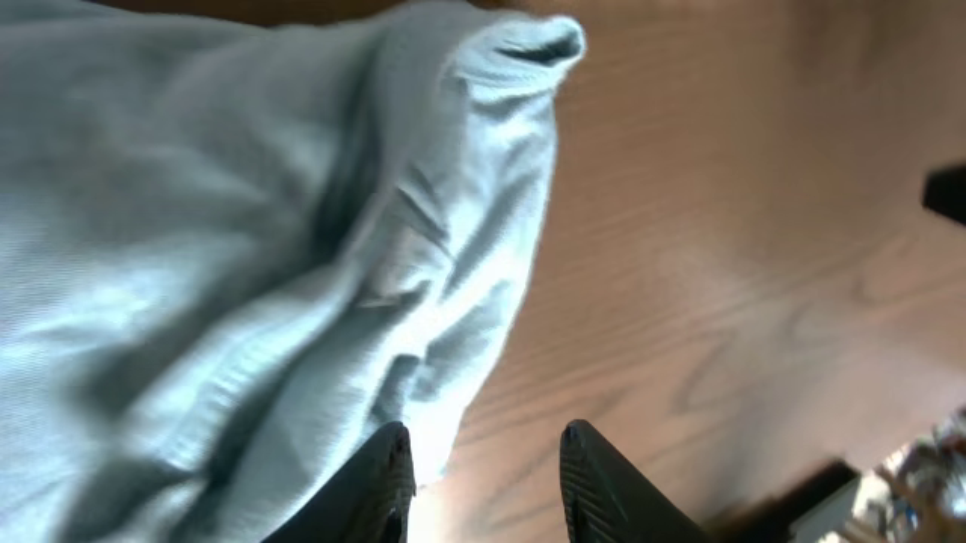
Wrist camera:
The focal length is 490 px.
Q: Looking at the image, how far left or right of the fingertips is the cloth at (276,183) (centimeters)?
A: Left by 6.3 centimeters.
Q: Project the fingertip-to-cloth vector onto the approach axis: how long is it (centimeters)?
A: Around 7.3 centimeters.
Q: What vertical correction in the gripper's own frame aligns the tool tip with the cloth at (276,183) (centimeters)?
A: Up by 3.2 centimeters.
